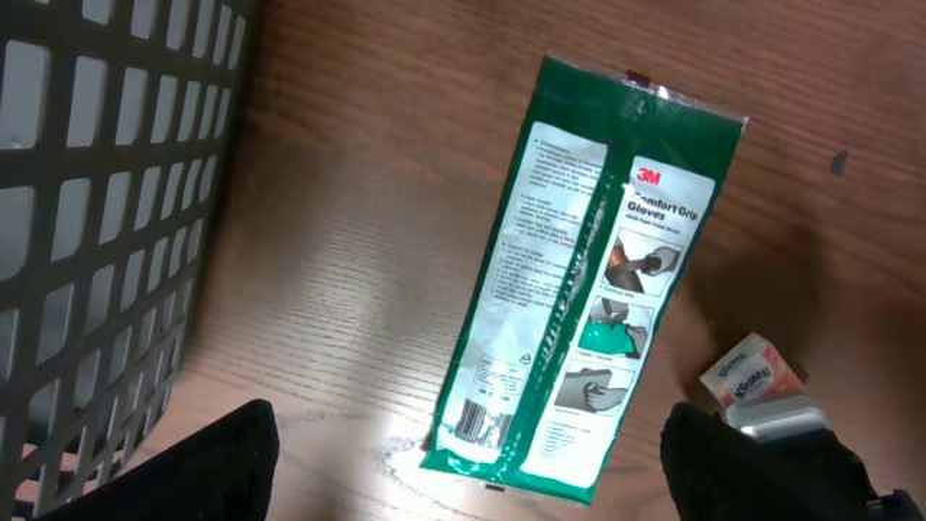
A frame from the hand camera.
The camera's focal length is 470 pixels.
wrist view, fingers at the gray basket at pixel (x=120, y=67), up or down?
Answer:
Up
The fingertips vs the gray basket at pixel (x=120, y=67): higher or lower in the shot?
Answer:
Lower
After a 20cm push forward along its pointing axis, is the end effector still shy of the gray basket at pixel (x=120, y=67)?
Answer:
No
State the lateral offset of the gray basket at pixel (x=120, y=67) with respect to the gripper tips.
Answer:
10.9cm to the left
